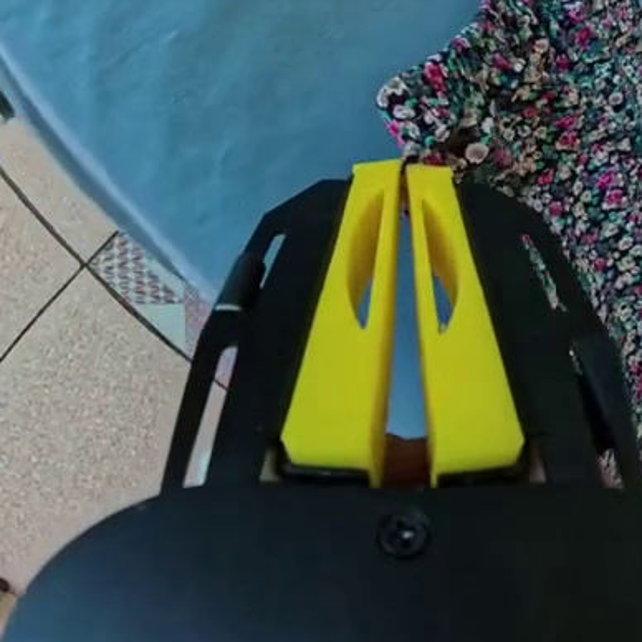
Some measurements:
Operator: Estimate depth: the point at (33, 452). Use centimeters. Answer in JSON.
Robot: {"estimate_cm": 70}
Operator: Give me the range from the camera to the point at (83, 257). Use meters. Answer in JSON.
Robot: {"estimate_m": 0.69}
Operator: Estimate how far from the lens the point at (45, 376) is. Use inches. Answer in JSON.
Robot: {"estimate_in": 27}
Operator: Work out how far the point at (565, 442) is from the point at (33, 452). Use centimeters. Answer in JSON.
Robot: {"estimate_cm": 85}
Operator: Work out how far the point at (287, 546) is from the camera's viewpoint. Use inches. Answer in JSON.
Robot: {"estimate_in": 2}
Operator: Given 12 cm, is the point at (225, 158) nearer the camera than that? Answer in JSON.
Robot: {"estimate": false}
